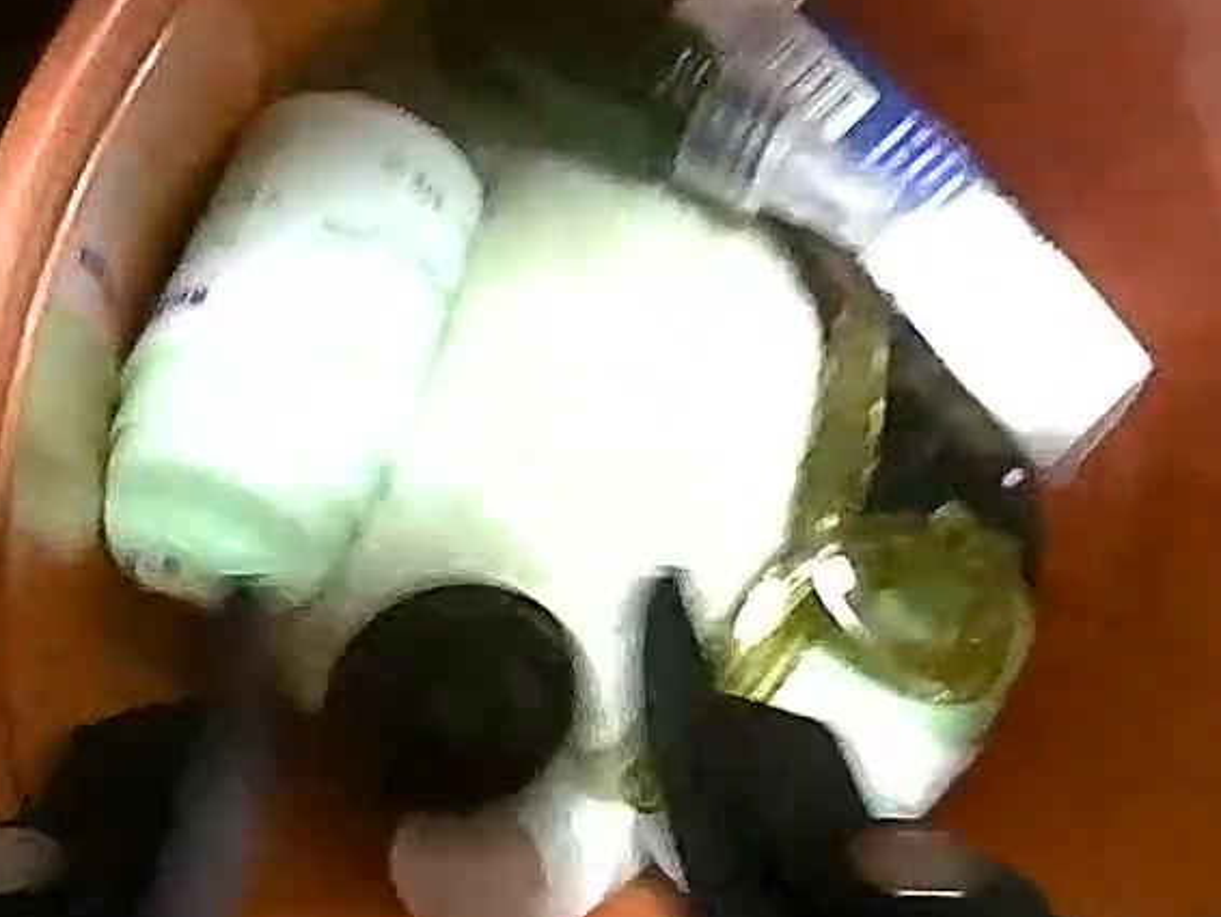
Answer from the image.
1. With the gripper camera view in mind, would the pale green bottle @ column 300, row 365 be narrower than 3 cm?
no
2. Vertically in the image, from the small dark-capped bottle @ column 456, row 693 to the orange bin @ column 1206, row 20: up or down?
up
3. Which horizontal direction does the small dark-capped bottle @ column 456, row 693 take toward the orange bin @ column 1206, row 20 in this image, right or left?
right
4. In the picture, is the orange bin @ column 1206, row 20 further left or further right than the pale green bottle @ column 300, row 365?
right
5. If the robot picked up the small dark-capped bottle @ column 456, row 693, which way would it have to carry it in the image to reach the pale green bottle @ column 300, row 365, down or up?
up
